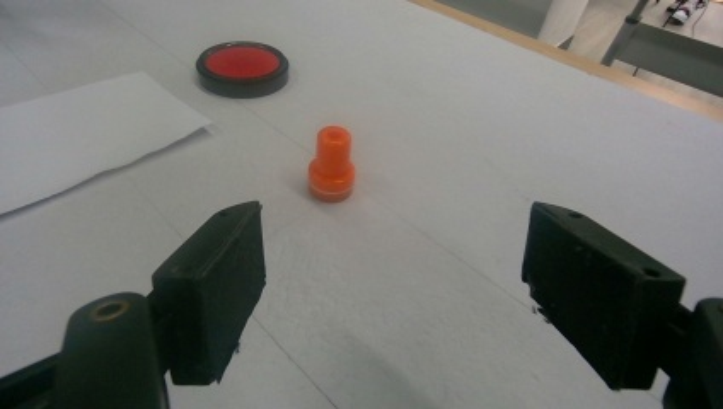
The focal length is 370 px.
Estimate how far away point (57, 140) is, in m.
0.219
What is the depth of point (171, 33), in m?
0.336
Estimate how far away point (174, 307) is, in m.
0.065
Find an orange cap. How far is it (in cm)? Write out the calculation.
Pixel: (333, 172)
Edges: (331, 126), (331, 201)
Apparent size = 201 - 126 = 75 px
Real size ~ 4.0 cm
Depth = focal length * real size / apparent size = 370 * 4.0 / 75 = 19.7 cm
